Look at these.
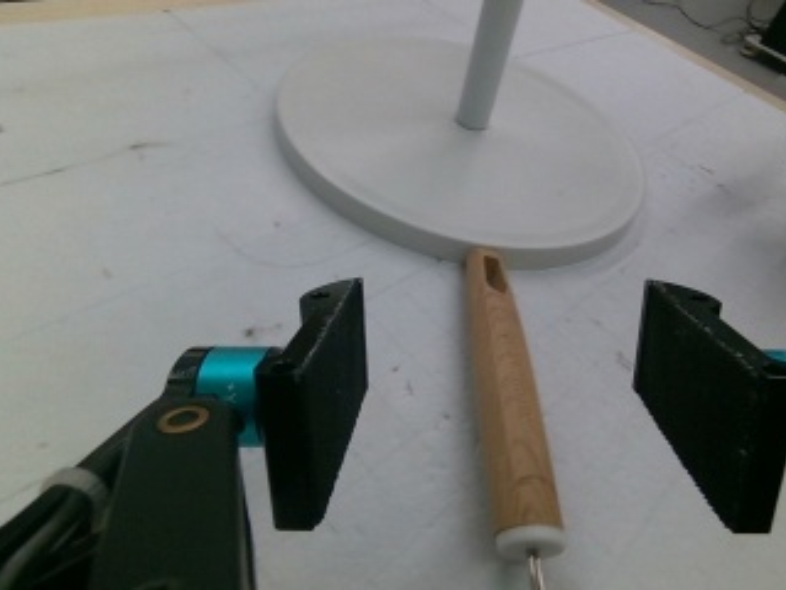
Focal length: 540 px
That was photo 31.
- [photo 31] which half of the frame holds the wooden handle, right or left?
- Right.
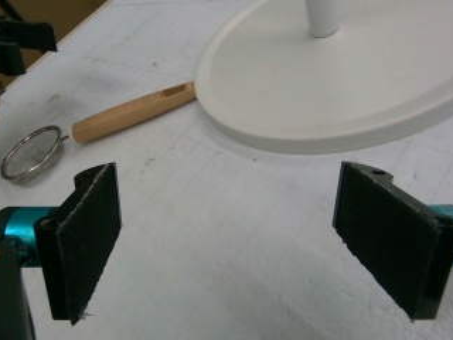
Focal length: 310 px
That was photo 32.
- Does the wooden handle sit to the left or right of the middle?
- Left.
